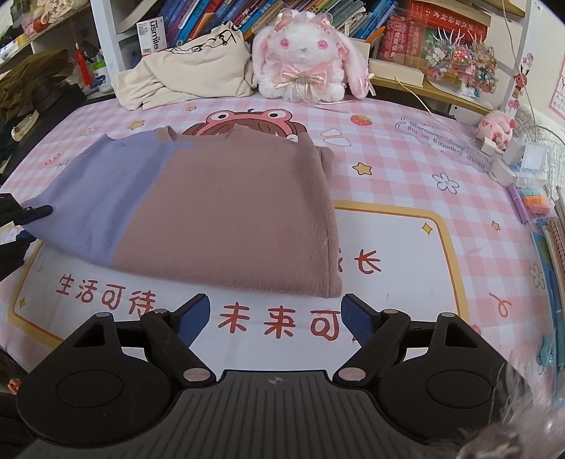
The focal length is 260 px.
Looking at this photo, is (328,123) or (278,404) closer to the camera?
(278,404)

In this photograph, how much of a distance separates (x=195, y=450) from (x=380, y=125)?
460 mm

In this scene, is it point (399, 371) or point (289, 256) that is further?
point (289, 256)

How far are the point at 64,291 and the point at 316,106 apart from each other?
0.467m

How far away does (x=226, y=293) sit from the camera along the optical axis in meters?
0.217

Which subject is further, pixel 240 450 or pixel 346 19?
pixel 346 19

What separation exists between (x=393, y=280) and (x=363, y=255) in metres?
0.038

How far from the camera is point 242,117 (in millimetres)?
403

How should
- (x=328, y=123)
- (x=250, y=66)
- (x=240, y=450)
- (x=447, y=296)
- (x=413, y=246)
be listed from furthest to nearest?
(x=250, y=66)
(x=328, y=123)
(x=413, y=246)
(x=447, y=296)
(x=240, y=450)

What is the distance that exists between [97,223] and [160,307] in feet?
0.403

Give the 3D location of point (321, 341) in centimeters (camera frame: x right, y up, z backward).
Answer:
(3.8, -8.3, -19.1)

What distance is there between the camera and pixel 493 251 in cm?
23.3

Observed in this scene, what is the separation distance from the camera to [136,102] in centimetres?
45.7

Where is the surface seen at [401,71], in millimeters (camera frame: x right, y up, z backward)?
(272, 345, -429)

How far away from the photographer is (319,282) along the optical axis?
0.199 meters

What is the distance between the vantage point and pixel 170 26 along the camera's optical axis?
0.450 metres

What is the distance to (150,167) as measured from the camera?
298mm

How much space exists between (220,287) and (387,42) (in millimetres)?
565

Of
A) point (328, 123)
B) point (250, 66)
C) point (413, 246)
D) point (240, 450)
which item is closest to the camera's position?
point (240, 450)

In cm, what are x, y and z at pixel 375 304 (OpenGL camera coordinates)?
(8.8, -5.9, -20.8)

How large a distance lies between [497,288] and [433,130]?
1.044 feet

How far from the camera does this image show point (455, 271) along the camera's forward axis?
222 mm

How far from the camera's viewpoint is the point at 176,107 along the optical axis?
1.460 feet
